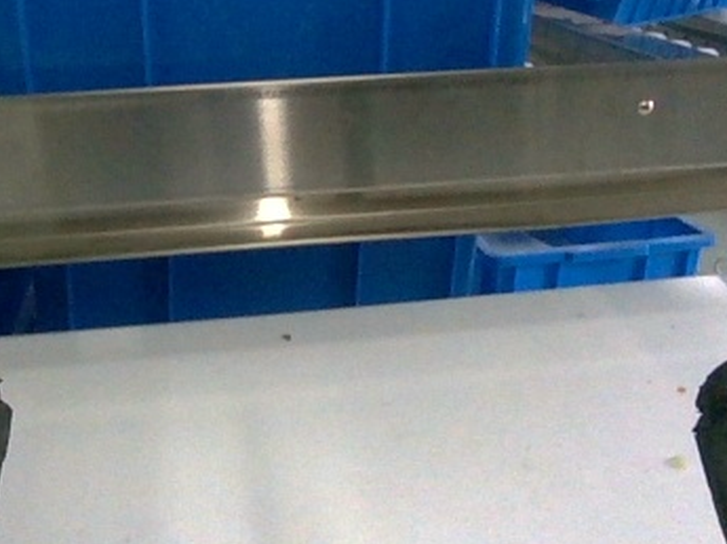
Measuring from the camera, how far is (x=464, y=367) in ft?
1.744

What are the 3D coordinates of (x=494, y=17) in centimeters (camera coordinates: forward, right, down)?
(49.6, 7.6, -15.0)

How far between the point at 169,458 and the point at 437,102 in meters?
0.242

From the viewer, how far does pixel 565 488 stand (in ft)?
1.502

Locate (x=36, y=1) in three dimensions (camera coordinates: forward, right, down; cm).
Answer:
(42.8, -17.6, -14.6)

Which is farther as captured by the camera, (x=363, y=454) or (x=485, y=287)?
(x=485, y=287)

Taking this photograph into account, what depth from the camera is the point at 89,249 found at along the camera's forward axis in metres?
0.442

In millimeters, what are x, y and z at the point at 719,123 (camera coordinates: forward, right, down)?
(527, 214, -91)

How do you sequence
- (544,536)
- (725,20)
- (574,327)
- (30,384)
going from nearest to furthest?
1. (544,536)
2. (30,384)
3. (574,327)
4. (725,20)

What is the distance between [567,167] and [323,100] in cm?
15.9

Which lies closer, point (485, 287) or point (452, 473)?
point (452, 473)

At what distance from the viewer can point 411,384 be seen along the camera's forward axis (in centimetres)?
51.5

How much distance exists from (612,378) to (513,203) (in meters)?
0.125

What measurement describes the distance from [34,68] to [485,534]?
34.1cm

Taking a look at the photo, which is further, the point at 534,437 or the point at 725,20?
the point at 725,20

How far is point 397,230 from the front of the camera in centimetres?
47.7

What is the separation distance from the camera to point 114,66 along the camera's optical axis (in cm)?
45.7

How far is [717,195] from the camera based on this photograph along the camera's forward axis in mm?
549

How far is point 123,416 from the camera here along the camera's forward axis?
0.480m

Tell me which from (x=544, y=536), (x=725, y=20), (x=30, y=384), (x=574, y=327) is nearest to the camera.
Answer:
(x=544, y=536)

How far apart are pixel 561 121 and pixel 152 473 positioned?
0.986 feet

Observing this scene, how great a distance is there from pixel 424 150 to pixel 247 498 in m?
0.210

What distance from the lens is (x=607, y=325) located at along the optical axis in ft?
1.886
